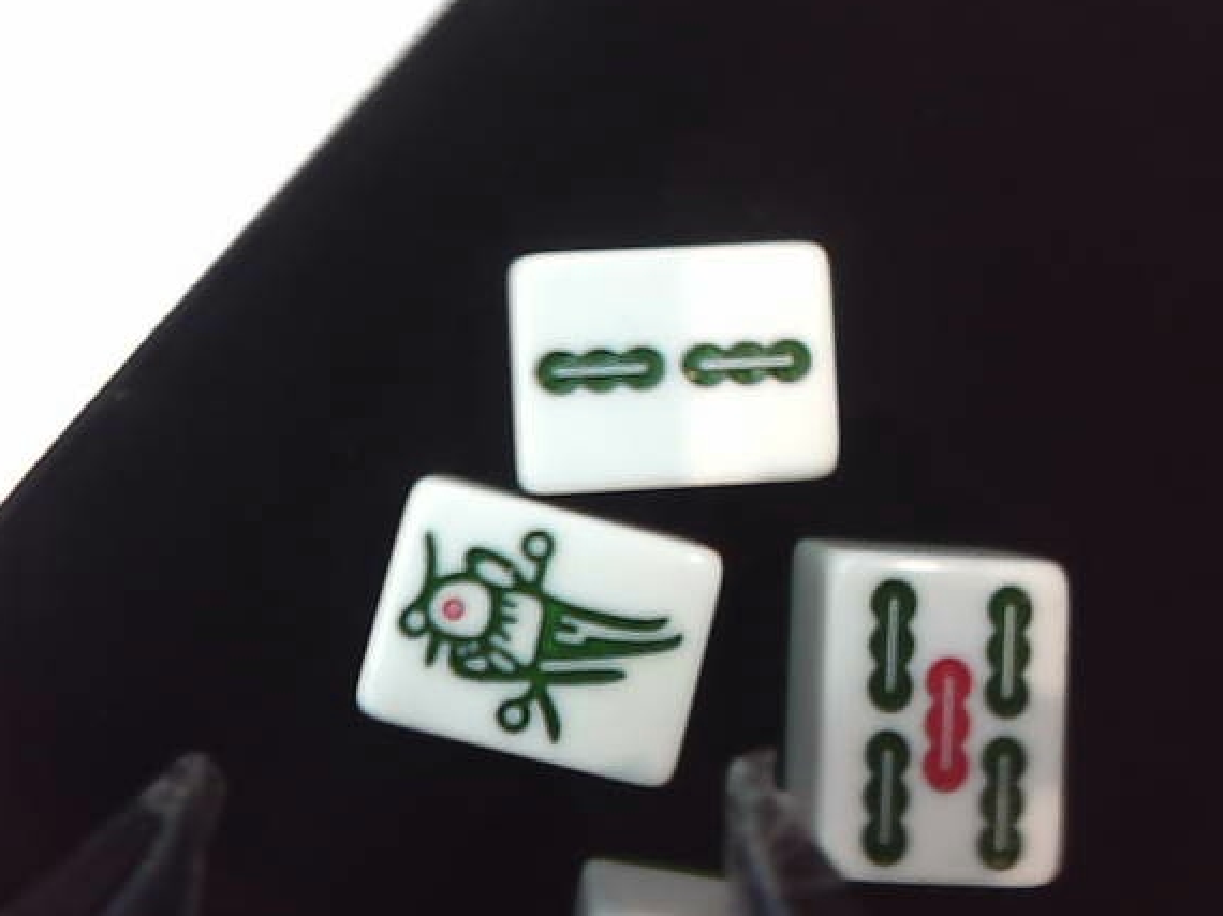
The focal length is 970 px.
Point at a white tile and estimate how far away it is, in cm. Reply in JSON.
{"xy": [539, 633], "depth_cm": 12.9}
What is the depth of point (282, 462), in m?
0.15
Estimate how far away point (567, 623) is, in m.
0.13
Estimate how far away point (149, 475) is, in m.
0.15
